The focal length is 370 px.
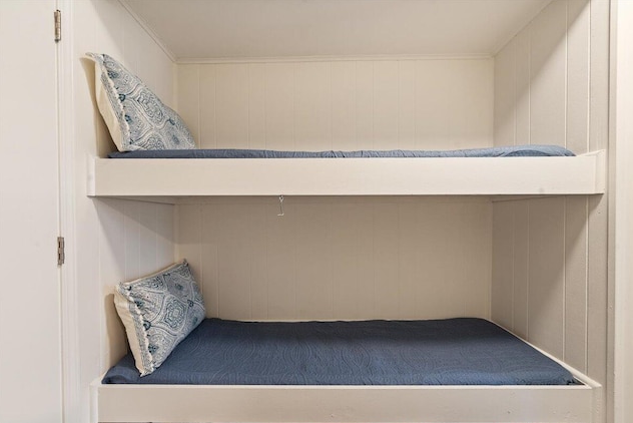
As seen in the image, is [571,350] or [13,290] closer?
[13,290]

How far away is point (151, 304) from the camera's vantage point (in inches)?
48.5

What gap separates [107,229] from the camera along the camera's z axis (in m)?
1.19

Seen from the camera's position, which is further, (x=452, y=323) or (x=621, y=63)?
(x=452, y=323)

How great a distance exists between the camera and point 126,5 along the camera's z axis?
1.30m

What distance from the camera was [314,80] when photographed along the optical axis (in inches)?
69.5

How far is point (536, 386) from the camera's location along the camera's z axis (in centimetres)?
111

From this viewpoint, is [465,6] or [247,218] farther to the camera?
[247,218]

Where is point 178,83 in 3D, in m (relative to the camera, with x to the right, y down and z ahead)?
(-0.66, -0.61, 1.78)

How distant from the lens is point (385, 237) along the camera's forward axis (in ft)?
5.83

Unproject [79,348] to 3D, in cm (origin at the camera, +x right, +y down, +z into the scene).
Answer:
(-66, 38, 104)

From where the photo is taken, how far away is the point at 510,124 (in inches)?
63.3

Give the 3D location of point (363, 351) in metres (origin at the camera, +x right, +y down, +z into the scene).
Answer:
(0.17, 0.51, 1.35)

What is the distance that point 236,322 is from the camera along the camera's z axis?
5.61 ft

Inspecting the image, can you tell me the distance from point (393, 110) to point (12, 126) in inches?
56.2

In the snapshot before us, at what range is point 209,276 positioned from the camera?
5.83ft

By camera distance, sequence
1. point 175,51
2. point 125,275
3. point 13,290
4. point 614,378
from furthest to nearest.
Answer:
1. point 175,51
2. point 125,275
3. point 614,378
4. point 13,290

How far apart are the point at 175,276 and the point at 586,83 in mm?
1612

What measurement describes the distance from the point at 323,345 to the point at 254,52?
1300 millimetres

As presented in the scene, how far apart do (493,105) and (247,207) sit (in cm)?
126

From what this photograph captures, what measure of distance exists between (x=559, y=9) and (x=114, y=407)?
1.92 m

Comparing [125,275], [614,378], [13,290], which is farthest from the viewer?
[125,275]

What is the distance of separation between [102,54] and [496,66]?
5.28ft
